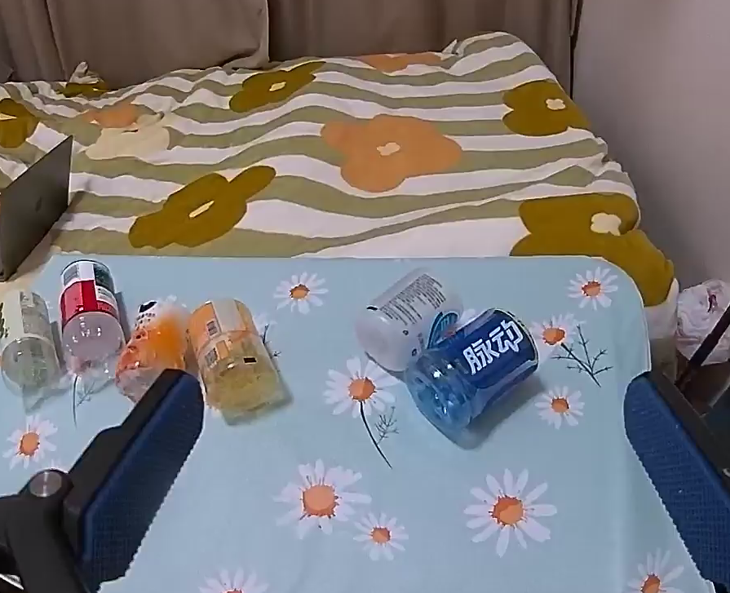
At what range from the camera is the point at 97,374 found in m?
0.441

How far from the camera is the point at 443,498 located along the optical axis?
0.339 meters

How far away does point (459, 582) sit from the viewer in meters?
0.294

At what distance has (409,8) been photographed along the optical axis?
140.2 cm

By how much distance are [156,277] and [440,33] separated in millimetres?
1373

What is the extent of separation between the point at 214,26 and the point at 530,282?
4.552ft

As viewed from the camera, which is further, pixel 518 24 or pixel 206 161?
pixel 518 24

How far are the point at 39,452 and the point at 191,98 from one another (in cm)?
117.5

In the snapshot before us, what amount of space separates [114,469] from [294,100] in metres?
1.180

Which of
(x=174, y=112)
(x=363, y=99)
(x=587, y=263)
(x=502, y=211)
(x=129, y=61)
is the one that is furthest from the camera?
(x=129, y=61)

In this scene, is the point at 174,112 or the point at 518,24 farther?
the point at 518,24

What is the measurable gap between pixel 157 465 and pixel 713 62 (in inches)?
38.44

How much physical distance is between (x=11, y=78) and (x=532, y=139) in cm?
190.7

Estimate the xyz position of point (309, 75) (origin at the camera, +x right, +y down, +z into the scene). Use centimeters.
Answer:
(-15.7, -58.5, 124.5)

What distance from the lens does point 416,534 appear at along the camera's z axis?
322 millimetres

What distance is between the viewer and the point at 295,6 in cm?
139.2

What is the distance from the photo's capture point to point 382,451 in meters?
0.373

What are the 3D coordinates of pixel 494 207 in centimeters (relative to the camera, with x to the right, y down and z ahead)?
(18.8, -12.8, 70.5)

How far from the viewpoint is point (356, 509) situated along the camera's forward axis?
0.341 meters

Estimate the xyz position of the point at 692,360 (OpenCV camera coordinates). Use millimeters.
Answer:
(454, 105, 592)

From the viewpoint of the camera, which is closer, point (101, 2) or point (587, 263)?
point (587, 263)

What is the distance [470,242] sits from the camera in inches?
26.11

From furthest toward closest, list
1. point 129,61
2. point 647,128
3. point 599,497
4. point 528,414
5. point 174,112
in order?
1. point 129,61
2. point 174,112
3. point 647,128
4. point 528,414
5. point 599,497
